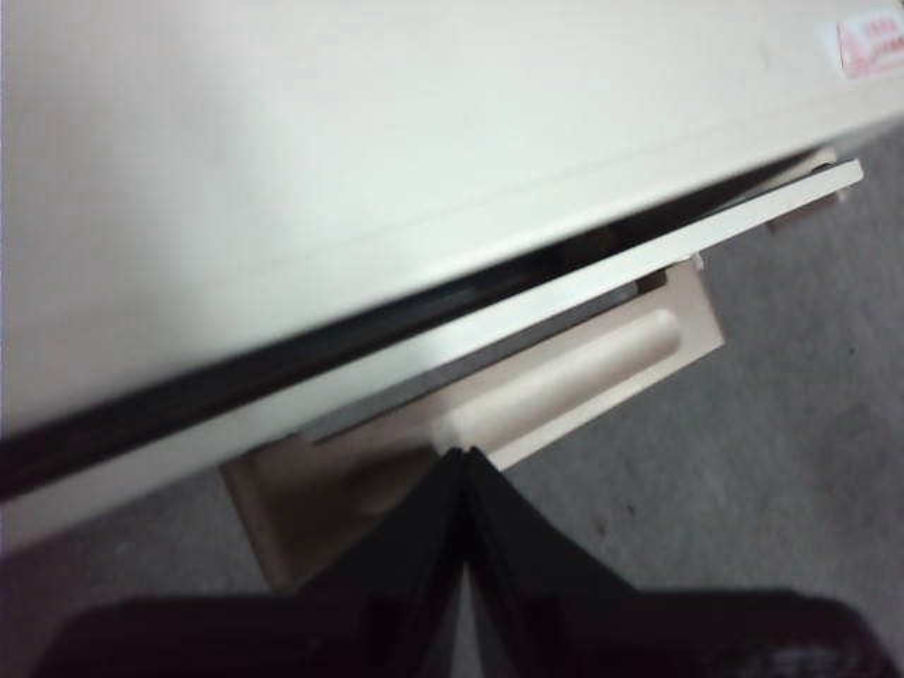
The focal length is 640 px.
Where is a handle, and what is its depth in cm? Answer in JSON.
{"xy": [565, 383], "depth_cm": 13.4}
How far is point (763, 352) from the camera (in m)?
0.445
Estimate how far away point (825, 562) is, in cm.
41.8
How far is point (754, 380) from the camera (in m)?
0.435
